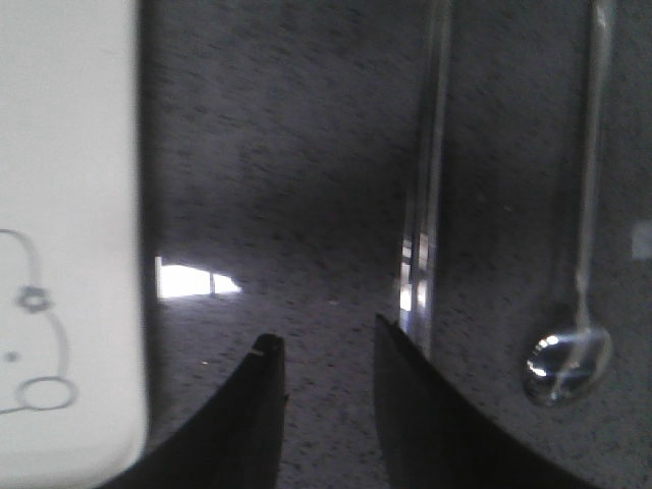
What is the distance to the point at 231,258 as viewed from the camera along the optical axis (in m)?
0.196

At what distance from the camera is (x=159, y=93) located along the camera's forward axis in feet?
0.605

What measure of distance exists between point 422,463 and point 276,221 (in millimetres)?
131

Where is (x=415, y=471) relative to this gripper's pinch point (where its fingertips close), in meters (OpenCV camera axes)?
(0.012, 0.006, -0.036)

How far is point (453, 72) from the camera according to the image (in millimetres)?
196

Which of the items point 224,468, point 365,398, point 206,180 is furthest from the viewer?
point 365,398

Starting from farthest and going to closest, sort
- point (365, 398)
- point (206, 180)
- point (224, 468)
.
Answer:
point (365, 398), point (206, 180), point (224, 468)

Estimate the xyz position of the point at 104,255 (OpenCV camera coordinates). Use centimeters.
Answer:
(-8.2, 0.8, 18.9)

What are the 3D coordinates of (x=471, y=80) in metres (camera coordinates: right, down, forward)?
(0.058, -0.059, 0.197)

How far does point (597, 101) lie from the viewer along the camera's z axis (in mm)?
203

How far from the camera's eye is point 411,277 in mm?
205

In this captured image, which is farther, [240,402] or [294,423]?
[294,423]

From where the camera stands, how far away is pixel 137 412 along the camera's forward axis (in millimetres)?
194

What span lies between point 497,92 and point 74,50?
158 millimetres

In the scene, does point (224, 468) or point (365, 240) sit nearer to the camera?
point (224, 468)

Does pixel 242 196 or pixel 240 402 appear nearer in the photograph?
pixel 240 402

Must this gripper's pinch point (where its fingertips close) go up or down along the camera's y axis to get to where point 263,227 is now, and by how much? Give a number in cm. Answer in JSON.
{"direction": "up", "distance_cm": 3.4}

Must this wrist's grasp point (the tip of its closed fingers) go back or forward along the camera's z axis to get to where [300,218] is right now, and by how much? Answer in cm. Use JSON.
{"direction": "forward", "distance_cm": 8.0}

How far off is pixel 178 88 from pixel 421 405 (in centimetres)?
14.8

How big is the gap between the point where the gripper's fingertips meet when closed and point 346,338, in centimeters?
9.1

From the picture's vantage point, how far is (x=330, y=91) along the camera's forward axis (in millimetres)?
191

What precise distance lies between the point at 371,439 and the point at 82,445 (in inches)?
4.58

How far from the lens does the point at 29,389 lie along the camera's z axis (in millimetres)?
194

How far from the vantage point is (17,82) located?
0.583ft

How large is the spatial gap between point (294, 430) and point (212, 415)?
5.52 inches

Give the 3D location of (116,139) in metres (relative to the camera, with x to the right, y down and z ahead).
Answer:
(-0.075, -0.034, 0.183)

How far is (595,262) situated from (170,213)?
0.574 feet
